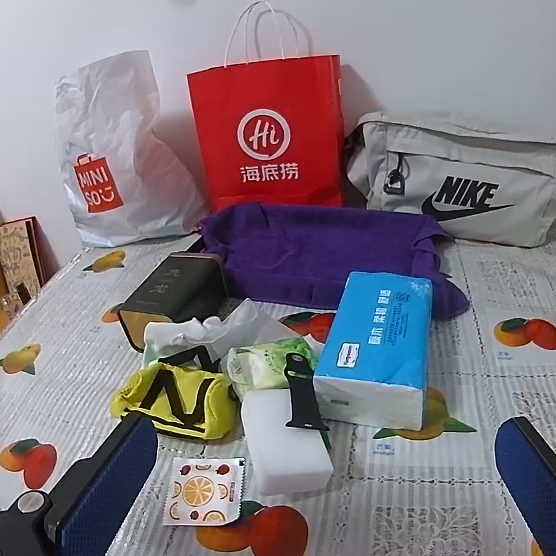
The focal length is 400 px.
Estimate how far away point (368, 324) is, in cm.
35.2
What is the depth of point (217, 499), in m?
0.28
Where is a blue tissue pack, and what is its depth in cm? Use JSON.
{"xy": [370, 375], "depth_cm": 30.6}
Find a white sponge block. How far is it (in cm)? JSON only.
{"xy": [291, 460], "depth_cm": 26.6}
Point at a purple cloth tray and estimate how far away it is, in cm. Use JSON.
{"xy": [294, 255], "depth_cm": 57.4}
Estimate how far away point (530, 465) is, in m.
0.08
